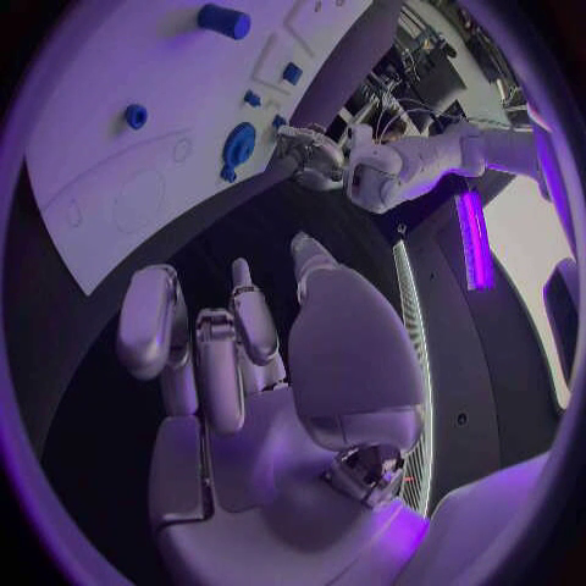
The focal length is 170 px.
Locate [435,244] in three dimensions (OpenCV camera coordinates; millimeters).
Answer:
(2142, -571, 1805)

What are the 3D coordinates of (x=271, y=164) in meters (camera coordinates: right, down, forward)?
(-0.045, -0.278, 0.390)

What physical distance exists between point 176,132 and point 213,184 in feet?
0.40

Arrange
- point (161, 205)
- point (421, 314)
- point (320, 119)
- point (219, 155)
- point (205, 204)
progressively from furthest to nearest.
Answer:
point (421, 314) → point (320, 119) → point (205, 204) → point (219, 155) → point (161, 205)

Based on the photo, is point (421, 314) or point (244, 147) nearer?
point (244, 147)

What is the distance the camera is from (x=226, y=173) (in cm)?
22.2

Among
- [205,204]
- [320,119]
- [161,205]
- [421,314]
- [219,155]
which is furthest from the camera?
[421,314]

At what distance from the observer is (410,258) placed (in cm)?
212.7

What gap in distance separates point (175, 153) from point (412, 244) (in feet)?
9.95

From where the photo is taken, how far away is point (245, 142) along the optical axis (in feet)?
0.63

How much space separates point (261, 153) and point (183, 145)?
0.20 metres

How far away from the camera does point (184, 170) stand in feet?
0.50

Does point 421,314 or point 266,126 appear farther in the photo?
point 421,314

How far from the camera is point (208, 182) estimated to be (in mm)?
211

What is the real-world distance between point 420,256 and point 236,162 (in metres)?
2.70

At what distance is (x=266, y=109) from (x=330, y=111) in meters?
0.38

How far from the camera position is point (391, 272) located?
204.8 cm

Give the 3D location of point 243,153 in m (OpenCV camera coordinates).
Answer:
(-0.066, -0.165, 0.203)

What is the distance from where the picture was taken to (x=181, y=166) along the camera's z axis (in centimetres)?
14.4

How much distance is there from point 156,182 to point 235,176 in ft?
0.43

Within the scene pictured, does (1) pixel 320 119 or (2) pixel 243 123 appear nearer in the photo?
(2) pixel 243 123

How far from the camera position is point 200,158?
162mm

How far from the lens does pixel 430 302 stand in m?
1.52
